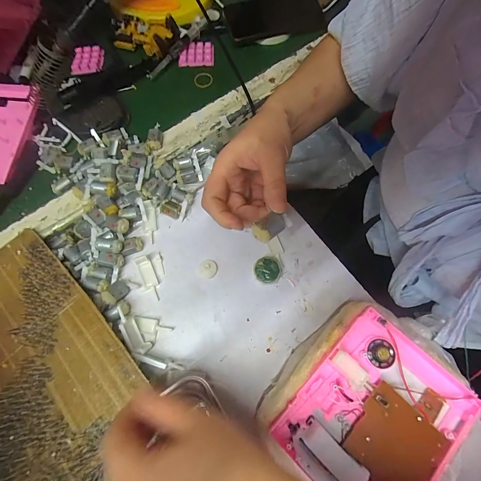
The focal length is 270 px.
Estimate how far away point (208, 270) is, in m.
0.334
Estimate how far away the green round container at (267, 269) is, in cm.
33.2
